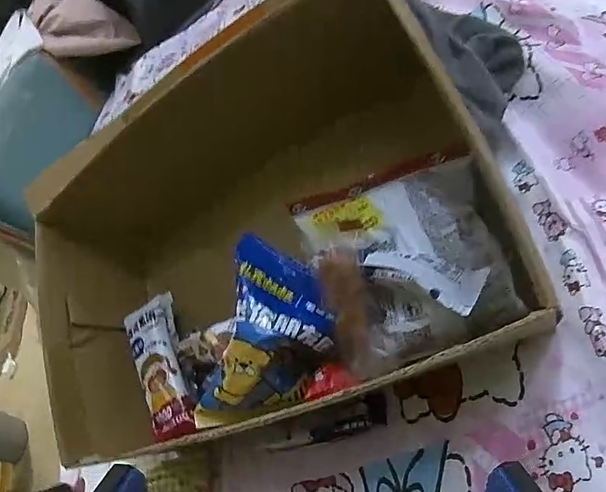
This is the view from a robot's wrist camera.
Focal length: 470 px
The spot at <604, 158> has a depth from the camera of 227 millimetres.
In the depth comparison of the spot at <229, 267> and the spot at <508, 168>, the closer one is the spot at <508, 168>.
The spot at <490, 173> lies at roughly 153 millimetres from the camera.
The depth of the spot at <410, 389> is 240 millimetres.
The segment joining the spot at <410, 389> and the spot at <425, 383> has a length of 9 millimetres.
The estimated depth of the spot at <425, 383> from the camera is 237 millimetres.
